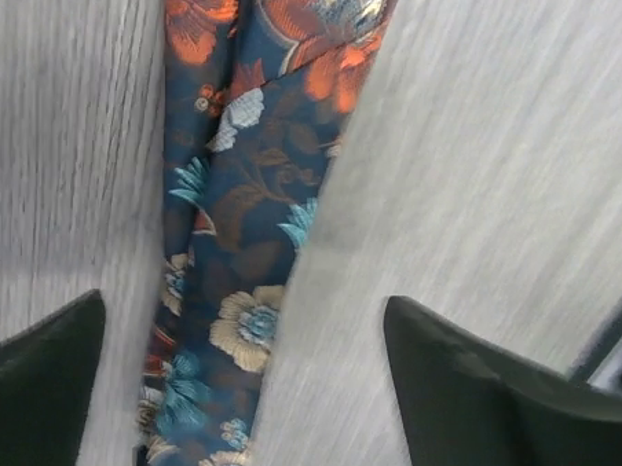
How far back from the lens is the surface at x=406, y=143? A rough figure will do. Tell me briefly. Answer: Close to 15 centimetres.
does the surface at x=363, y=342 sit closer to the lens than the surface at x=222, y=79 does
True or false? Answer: False
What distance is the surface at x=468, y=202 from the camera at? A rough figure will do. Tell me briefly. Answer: Approximately 17 centimetres.
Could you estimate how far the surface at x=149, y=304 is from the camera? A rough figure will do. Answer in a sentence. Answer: The camera is 16 centimetres from the surface at x=149, y=304.
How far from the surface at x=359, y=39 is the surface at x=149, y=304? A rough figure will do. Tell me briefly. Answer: 10 centimetres or so.
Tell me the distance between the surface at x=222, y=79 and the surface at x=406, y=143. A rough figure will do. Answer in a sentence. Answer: The distance is about 6 centimetres.
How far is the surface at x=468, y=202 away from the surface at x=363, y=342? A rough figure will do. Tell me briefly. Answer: Around 6 centimetres, point to point.
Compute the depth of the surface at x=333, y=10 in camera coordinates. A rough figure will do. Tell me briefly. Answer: Roughly 11 centimetres.
